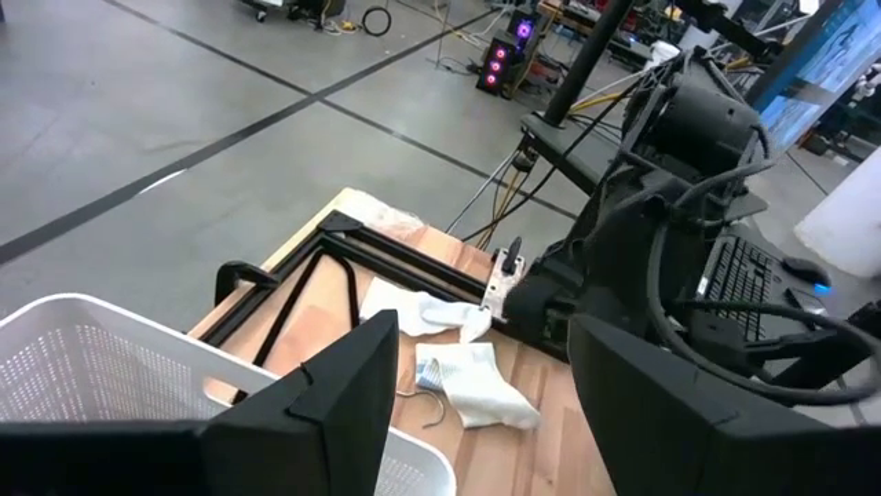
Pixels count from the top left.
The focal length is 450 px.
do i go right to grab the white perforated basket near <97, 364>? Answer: no
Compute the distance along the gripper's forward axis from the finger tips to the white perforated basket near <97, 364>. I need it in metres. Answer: approx. 0.235m
